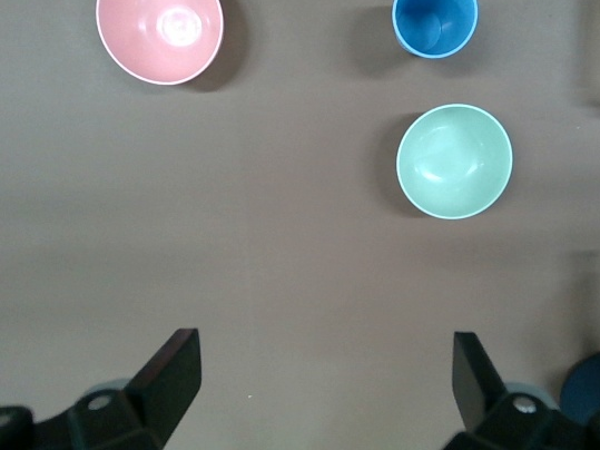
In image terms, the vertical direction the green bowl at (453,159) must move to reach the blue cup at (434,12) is up.
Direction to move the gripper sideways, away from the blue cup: left.
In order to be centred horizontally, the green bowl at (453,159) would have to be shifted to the left.
